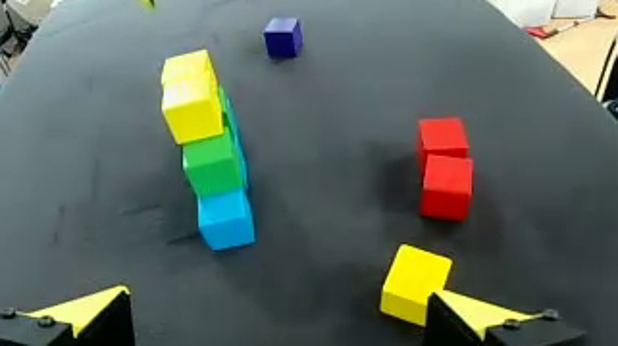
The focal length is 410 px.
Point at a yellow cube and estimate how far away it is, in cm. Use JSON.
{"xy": [418, 273], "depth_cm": 19.7}
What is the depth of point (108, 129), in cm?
38.1
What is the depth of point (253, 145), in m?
0.331
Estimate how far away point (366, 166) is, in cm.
29.5
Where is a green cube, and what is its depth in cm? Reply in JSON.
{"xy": [212, 162], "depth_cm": 24.0}
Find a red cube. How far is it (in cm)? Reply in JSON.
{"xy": [447, 175], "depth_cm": 23.9}
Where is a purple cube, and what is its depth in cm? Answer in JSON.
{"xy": [282, 33], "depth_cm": 39.6}
